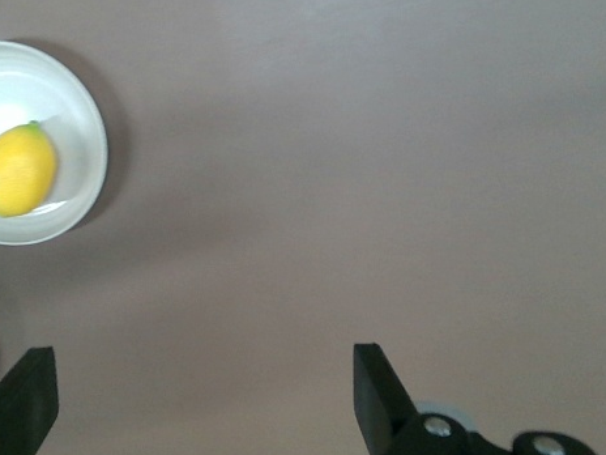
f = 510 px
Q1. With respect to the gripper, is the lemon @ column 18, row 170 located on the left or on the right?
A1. left

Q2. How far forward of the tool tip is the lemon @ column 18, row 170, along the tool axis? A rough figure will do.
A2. 29 cm

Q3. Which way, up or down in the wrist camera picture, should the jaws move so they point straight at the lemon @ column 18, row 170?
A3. up

